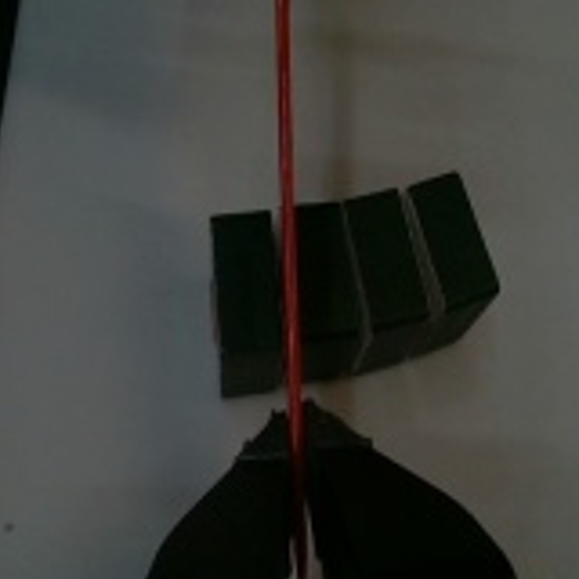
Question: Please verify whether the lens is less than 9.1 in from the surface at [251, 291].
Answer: Yes

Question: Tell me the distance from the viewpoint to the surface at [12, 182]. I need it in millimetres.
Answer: 224 mm

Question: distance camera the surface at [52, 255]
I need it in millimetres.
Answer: 215 mm

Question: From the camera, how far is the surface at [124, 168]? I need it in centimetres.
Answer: 22.9 cm

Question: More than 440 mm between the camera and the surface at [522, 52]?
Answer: No

